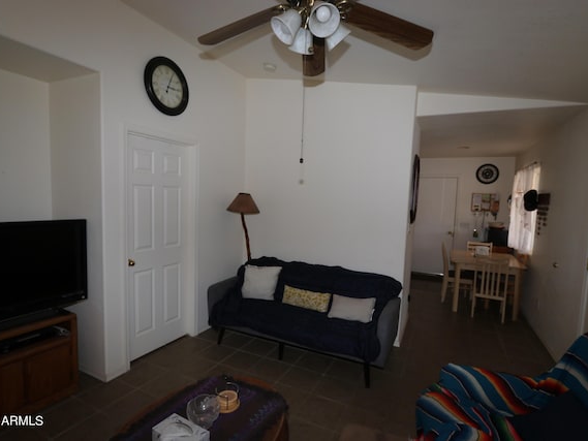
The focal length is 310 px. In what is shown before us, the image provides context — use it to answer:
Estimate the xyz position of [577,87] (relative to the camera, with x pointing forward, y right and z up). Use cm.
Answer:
(243, 226, 106)

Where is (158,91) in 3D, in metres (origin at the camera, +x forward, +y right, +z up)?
(2.66, -1.15, 1.10)

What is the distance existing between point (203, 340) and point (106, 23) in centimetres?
286

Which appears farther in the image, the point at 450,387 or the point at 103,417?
the point at 103,417

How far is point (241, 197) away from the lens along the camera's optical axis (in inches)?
132

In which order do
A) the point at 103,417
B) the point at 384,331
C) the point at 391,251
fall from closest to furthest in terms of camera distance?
the point at 103,417, the point at 384,331, the point at 391,251

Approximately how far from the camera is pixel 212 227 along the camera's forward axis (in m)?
3.38

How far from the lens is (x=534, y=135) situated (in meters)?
4.09

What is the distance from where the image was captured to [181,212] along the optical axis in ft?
10.2

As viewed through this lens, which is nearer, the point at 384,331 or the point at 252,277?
the point at 384,331

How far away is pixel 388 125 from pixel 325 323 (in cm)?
201

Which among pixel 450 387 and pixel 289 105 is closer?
pixel 450 387

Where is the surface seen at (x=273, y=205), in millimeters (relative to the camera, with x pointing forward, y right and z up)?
(3683, -244, 184)

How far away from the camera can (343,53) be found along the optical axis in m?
2.50

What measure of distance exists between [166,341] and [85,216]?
1.43 meters

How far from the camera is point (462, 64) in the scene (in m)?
2.38

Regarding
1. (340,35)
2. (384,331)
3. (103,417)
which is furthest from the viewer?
(384,331)

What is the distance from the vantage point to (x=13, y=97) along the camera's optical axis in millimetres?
2340

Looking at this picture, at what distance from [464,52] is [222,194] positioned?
2.55m

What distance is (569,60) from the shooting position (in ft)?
6.66

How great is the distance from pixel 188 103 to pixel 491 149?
4792mm

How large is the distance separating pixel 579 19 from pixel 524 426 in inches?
82.5

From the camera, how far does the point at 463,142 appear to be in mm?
4560
